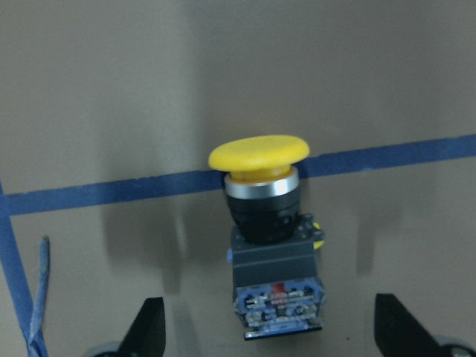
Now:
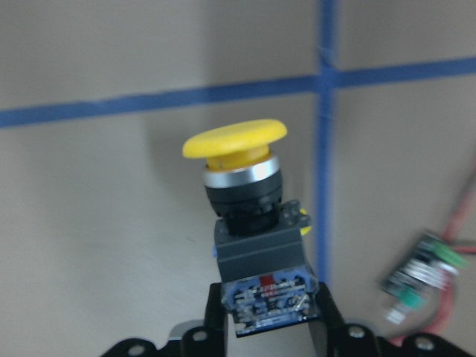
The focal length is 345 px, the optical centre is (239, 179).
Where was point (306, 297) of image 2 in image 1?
moved
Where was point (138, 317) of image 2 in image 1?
out of view
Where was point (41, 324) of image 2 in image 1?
out of view
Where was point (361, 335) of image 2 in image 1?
on the gripper
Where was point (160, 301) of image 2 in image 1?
out of view
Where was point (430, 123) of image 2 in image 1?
out of view
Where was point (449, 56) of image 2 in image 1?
out of view
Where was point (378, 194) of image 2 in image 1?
out of view
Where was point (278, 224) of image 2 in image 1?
moved
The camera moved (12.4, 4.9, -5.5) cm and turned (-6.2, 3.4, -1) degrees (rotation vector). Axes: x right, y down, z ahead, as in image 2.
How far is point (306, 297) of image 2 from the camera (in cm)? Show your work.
Match in image 1: it moved, so can't triangulate
Estimated depth: about 12.9 cm
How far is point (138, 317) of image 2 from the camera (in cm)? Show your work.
Match in image 1: out of view, so can't triangulate
Estimated depth: about 26.9 cm
